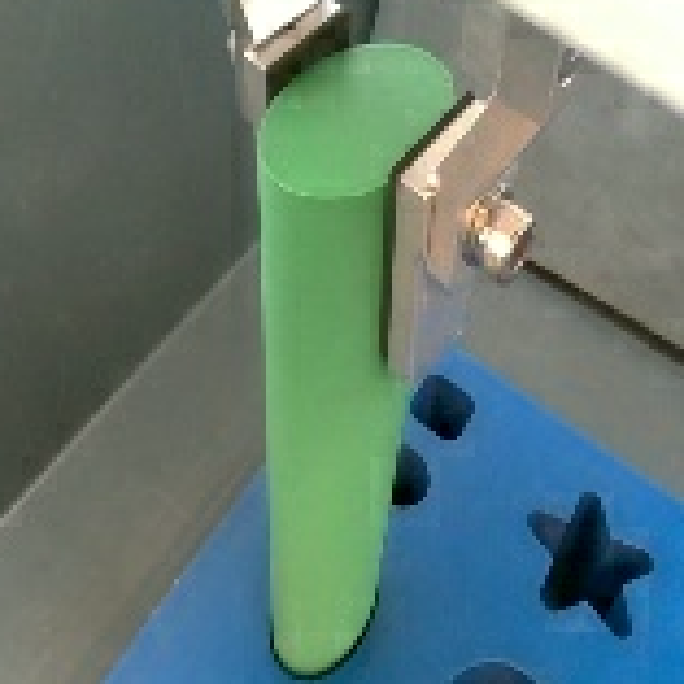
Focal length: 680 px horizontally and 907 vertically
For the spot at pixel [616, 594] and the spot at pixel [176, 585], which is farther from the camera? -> the spot at pixel [616, 594]
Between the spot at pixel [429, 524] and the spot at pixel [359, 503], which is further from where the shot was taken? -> the spot at pixel [429, 524]
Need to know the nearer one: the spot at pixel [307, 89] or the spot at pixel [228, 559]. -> the spot at pixel [307, 89]
